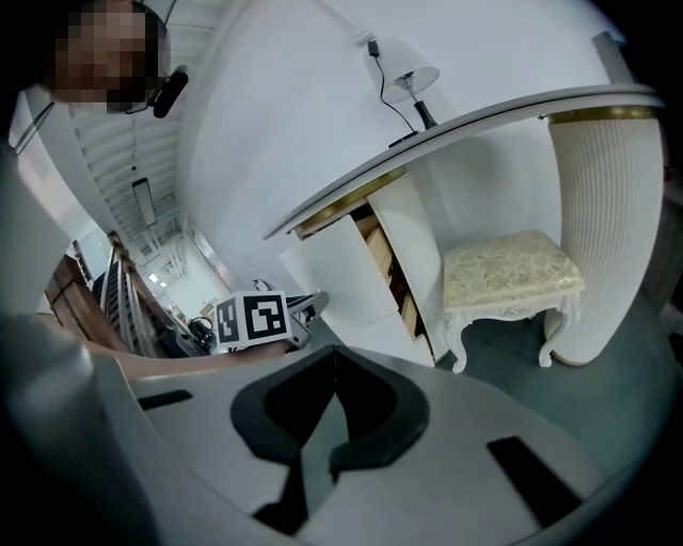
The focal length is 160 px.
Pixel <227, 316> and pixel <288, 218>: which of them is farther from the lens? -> Looks like pixel <288, 218>.
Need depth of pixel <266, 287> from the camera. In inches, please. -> It's about 73.9 in away.
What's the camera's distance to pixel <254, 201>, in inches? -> 46.1 in or so.
